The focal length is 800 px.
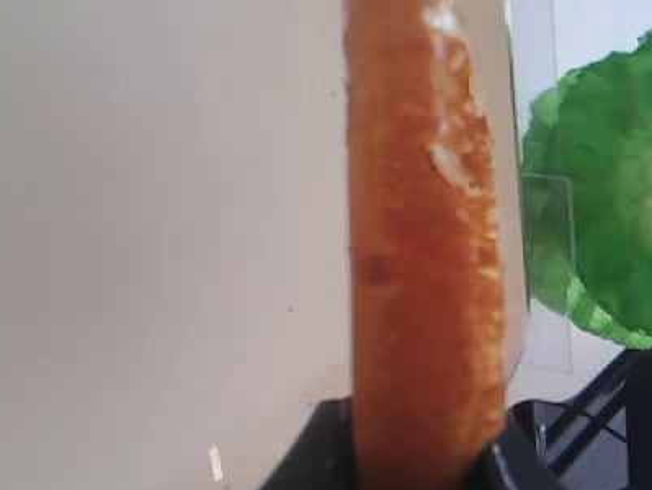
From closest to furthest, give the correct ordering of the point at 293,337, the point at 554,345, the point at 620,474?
the point at 293,337 → the point at 554,345 → the point at 620,474

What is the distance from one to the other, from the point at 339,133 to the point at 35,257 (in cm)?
9.1

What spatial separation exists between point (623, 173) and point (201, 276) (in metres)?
0.165

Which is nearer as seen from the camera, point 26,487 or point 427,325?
point 427,325

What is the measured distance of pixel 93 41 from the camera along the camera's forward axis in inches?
6.97

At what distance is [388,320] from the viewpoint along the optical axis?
8.7 centimetres

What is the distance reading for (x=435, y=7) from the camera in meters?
0.097

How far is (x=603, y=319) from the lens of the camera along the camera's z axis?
12.48 inches

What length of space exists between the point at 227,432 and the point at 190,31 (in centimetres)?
10.4

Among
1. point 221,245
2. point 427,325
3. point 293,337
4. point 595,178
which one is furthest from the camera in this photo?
point 595,178

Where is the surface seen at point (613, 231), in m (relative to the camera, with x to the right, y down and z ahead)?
(0.109, -0.005, 0.297)

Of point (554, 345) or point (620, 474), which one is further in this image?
point (620, 474)

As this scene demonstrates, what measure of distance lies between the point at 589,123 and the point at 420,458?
0.224 metres

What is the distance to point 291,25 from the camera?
0.212 meters

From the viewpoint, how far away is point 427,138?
0.089m

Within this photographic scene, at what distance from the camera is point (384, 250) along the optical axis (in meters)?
0.087

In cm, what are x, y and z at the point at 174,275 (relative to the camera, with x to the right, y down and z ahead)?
(-3.7, 0.7, 20.0)

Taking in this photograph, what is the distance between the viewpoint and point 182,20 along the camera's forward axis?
190 millimetres

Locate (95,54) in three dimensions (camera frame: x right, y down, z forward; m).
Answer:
(-0.049, -0.041, 0.178)

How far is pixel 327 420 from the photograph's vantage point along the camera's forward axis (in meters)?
0.108

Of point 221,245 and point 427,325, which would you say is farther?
point 221,245

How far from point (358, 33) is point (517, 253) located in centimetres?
18.8
